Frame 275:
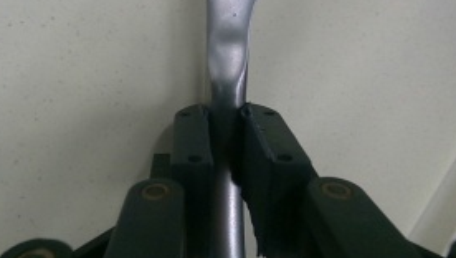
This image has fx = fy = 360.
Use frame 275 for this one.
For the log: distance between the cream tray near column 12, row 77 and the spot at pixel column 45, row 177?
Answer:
3.0 centimetres
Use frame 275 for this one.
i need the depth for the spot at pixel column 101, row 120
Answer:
10.6 centimetres
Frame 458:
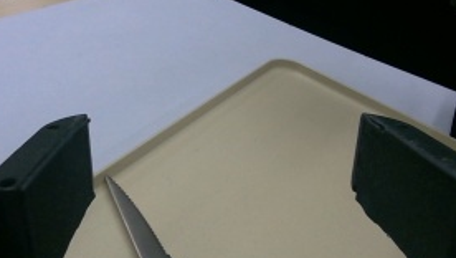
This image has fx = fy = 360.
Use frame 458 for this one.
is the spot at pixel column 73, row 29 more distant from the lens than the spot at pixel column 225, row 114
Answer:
Yes
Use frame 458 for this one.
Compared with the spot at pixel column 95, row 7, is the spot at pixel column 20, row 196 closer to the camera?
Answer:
Yes
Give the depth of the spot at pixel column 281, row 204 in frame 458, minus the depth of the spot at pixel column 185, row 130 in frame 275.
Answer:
21.1 centimetres
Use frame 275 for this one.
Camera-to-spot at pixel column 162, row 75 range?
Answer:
11.3 centimetres
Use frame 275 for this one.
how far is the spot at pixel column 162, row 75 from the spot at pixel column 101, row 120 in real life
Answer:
2.4 centimetres
